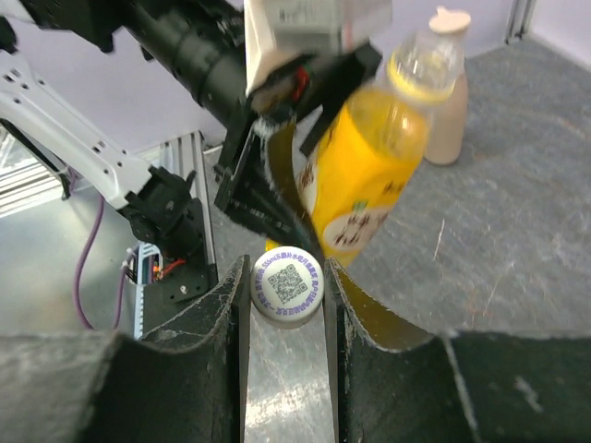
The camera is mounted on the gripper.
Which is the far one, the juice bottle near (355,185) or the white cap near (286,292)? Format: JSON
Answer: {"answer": "juice bottle"}
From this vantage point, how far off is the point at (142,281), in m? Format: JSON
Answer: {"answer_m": 0.565}
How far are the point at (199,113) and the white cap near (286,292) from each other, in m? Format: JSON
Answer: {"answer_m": 0.728}
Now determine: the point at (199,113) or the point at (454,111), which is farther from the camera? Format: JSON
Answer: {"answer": "point at (199,113)"}
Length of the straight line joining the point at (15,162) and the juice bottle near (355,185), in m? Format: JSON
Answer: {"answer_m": 1.007}
